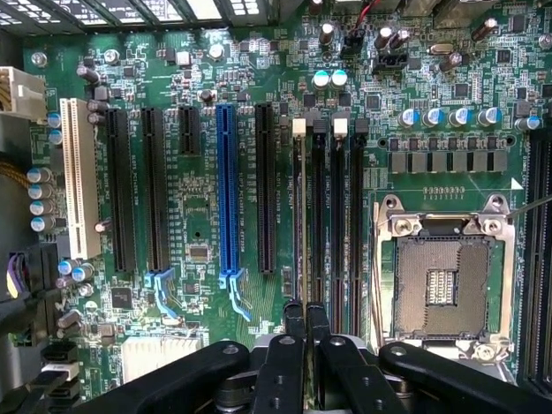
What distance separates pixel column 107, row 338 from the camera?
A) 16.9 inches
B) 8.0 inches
B
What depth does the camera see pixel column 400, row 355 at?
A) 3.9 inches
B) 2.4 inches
A
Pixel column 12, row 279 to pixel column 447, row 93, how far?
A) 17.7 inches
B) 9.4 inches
B
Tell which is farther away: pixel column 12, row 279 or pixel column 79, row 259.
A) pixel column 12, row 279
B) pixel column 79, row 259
B
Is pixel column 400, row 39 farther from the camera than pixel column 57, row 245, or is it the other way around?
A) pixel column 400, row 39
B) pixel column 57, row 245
B
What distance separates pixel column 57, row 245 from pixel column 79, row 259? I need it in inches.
0.5 inches.
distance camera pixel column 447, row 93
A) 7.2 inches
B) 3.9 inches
A
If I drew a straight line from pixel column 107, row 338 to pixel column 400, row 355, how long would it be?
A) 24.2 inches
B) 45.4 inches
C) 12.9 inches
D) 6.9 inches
D
